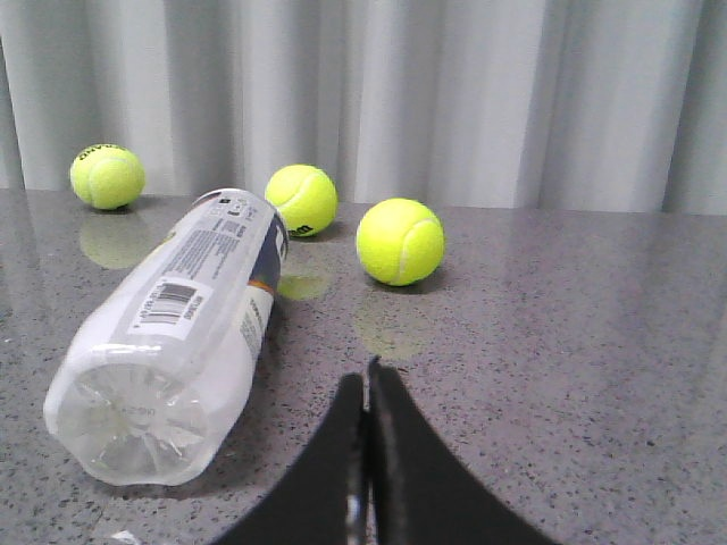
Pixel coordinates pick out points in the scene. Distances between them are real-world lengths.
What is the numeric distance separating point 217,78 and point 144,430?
1.647 ft

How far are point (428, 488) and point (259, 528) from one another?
2.2cm

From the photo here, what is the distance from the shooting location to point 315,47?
2.040 ft

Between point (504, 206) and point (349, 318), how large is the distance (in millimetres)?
353

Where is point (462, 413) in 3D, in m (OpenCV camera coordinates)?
(0.052, 0.078, 0.282)

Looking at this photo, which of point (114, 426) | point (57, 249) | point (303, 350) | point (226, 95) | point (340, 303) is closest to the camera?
point (114, 426)

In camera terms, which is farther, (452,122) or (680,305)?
(452,122)

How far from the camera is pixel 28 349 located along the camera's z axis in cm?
32.2

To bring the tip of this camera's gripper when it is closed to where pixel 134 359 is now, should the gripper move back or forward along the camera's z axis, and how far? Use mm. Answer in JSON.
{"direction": "forward", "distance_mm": 87}

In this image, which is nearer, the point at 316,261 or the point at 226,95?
the point at 316,261

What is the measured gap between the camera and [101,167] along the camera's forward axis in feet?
1.78

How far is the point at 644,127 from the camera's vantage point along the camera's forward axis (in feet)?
2.08

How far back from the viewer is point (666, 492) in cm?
24.0

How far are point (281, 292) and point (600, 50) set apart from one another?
457 mm

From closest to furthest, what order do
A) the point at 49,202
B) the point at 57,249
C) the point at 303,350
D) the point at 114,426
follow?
the point at 114,426 < the point at 303,350 < the point at 57,249 < the point at 49,202

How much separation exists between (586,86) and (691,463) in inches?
19.05

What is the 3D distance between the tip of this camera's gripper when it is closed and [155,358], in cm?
11.7

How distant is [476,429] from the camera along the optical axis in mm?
271

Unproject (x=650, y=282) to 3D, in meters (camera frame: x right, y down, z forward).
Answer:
(0.240, 0.019, 0.466)

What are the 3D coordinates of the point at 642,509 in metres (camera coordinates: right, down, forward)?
(0.115, 0.102, 0.230)

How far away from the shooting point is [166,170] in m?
0.64

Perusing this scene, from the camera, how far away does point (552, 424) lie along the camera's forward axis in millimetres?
278

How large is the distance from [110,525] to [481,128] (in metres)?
0.55

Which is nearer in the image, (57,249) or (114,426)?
(114,426)

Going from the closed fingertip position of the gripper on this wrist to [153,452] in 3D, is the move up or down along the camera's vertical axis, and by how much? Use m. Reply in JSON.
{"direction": "down", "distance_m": 0.045}

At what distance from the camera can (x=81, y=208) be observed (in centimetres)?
58.6

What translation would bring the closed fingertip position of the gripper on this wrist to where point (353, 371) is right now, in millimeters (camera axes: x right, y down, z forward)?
(-6, 31, 197)
